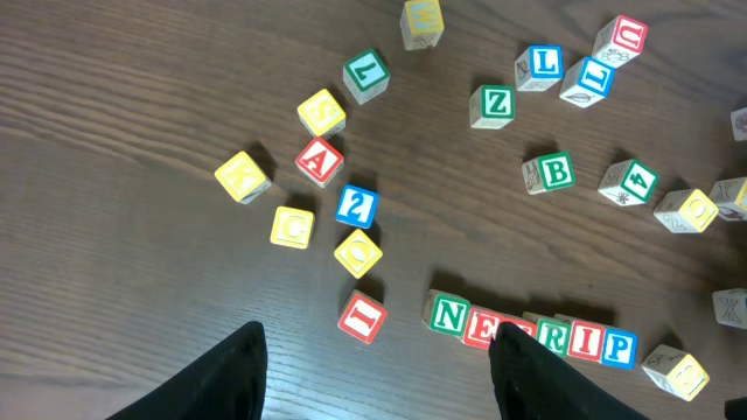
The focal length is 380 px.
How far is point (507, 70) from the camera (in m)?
0.364
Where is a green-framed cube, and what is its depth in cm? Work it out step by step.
Position in the image: (494, 97)
Edge pixels: (469, 107), (514, 107)
Apparent size = 514 - 469 = 45 px
Physical size ~ 3.9 cm
Distance from the camera = focal length * physical size / apparent size = 380 * 3.9 / 45 = 32.9 cm
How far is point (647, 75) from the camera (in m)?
0.378
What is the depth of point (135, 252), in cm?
31.9
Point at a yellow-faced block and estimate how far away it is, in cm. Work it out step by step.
Position in the image: (358, 254)
Edge pixels: (345, 240), (371, 267)
Apparent size = sqrt((371 - 345)**2 + (267 - 240)**2) = 37 px
Physical size ~ 3.0 cm
Distance from the camera = focal length * physical size / apparent size = 380 * 3.0 / 37 = 30.8 cm
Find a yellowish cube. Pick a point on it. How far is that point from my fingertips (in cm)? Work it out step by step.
Where the fingertips would meet: pixel (372, 344), depth ~ 9.5 cm
Yellowish cube: pixel (245, 181), depth ~ 30.2 cm
Ahead = object depth - fingertip depth = 30.2 - 9.5 = 20.7 cm
Right of the fingertips ~ -10.3 cm
Down from the fingertips ~ -5.7 cm
Straight-line distance = sqrt(ahead**2 + right**2 + down**2) = sqrt(20.7**2 + (-10.3)**2 + (-5.7)**2) = 23.8 cm
